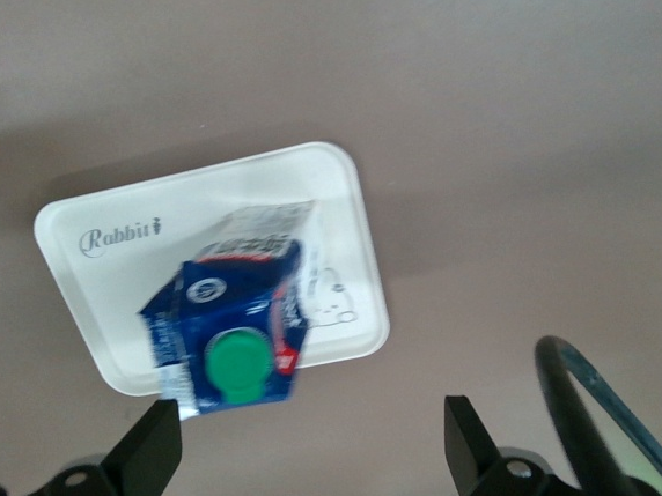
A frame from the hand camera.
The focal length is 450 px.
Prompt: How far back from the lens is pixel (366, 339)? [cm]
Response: 45 cm

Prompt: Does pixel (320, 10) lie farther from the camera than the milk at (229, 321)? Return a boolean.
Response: true

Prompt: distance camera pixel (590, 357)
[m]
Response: 0.46 m

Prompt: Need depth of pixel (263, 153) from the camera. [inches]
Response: 16 in

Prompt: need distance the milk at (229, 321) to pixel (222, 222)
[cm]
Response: 22 cm

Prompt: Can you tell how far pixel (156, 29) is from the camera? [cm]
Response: 36 cm

